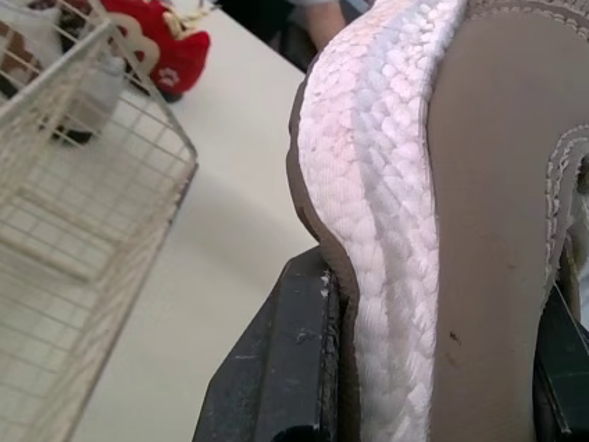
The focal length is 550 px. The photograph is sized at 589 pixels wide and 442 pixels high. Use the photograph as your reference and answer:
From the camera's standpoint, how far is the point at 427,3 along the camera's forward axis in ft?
0.310

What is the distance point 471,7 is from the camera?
9.4 centimetres

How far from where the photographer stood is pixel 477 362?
61mm

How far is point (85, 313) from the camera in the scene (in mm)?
318

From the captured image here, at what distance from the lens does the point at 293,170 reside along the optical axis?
8.0 centimetres

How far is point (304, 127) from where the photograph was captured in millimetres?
81

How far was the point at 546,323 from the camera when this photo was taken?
6.5 centimetres

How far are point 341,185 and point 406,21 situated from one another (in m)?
0.036

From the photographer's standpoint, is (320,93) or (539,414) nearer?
(539,414)

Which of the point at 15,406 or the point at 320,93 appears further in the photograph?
the point at 15,406

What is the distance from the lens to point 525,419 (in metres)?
0.060

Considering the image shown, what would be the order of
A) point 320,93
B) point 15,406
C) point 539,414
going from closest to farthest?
point 539,414
point 320,93
point 15,406

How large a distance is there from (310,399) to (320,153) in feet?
0.113

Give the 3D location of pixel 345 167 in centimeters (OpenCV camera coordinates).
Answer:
(0.7, -0.7, 7.5)

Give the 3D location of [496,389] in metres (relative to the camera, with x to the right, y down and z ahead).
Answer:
(0.023, 0.019, 0.060)

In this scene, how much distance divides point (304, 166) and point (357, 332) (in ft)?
0.082

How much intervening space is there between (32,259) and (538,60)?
30.6cm

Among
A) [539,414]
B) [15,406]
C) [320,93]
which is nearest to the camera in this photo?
[539,414]

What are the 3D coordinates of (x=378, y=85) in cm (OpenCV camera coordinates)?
(1.3, -2.0, 8.1)

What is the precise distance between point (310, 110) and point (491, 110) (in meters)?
0.026

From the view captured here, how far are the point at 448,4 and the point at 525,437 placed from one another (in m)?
0.073

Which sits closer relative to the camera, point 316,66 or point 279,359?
point 279,359

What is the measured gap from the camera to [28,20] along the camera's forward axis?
1.178 ft
